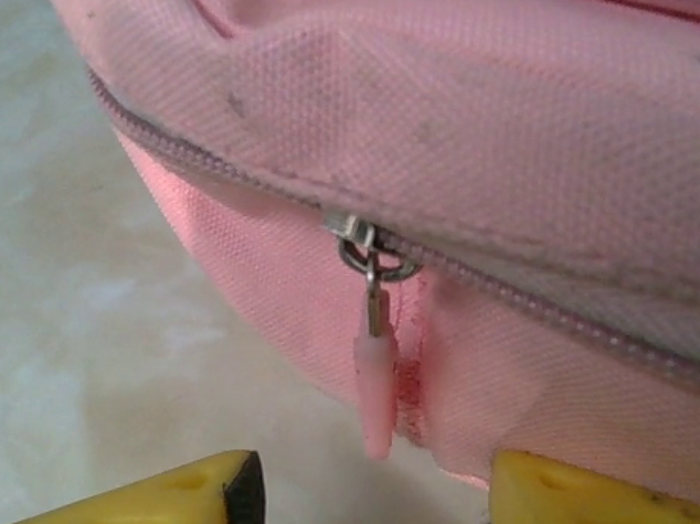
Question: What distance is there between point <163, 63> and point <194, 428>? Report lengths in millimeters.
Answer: 84

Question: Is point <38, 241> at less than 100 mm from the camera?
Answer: No

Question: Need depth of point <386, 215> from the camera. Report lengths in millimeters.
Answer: 64

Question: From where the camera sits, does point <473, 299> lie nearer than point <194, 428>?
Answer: Yes

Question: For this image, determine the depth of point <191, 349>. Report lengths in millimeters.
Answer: 140

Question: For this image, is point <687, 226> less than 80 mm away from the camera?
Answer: Yes

